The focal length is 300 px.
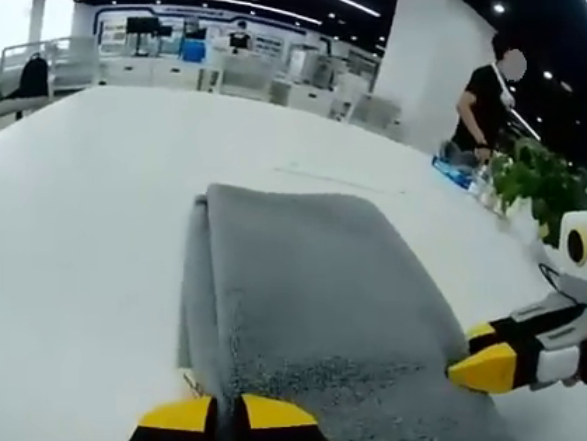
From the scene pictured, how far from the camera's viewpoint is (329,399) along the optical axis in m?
0.118

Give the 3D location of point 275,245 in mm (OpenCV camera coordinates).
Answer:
(-12, 17, 201)

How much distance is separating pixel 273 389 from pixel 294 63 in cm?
401.8

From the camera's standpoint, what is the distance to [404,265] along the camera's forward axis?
23.8 cm

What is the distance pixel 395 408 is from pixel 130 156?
374 mm

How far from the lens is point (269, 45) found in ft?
17.670

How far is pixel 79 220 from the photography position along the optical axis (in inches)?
7.82

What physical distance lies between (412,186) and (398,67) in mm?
3311

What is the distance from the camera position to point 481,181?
0.780 m

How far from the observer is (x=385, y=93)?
3.312 meters

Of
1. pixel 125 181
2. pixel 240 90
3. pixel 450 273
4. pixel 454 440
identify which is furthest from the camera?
pixel 240 90

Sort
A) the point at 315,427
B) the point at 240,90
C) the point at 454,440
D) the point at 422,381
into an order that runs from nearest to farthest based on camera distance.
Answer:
the point at 315,427 → the point at 454,440 → the point at 422,381 → the point at 240,90

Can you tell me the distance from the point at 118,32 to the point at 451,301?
6987mm

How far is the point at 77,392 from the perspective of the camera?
0.309 feet

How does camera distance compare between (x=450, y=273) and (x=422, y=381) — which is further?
(x=450, y=273)

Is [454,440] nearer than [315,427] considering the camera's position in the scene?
No

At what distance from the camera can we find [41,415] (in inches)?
2.95

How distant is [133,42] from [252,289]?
6.181 m

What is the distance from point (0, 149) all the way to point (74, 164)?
0.577ft

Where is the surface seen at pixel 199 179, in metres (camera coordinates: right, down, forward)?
(-0.103, -0.047, 0.317)

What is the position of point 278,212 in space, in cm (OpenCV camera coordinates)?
(-1.2, -0.7, 23.9)

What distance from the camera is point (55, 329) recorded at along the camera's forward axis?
0.115 m

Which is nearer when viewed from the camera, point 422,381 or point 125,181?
point 422,381
